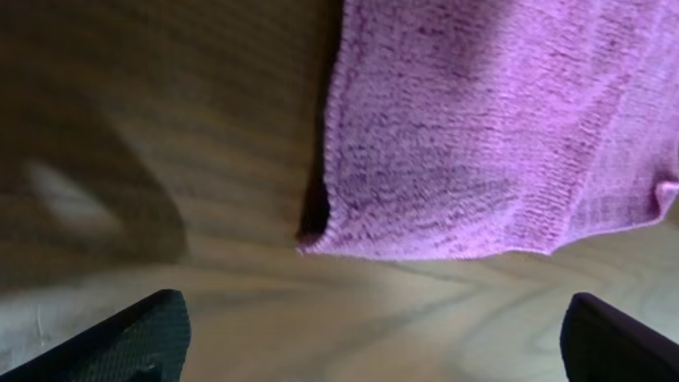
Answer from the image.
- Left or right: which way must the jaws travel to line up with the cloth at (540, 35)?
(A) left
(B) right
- (B)
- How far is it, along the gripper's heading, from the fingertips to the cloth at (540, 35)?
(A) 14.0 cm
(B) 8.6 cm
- (B)
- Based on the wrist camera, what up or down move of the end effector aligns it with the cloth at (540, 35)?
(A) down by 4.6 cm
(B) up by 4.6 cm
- (B)
